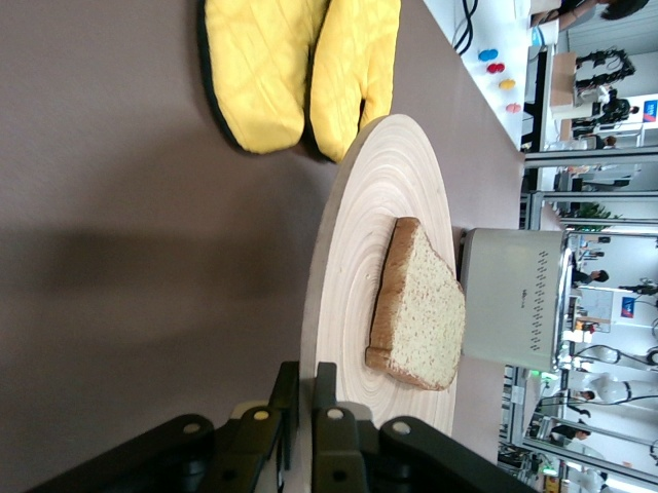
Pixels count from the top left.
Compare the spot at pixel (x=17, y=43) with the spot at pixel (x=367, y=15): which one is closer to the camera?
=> The spot at pixel (x=17, y=43)
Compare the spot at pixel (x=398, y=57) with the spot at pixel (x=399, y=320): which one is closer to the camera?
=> The spot at pixel (x=399, y=320)
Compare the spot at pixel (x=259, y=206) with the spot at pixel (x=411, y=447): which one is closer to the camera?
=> The spot at pixel (x=411, y=447)
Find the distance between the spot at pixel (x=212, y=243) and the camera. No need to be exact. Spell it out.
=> Two hundred sixty-two millimetres
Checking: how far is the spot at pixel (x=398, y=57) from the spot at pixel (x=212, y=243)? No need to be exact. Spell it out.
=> Three hundred fifty-seven millimetres
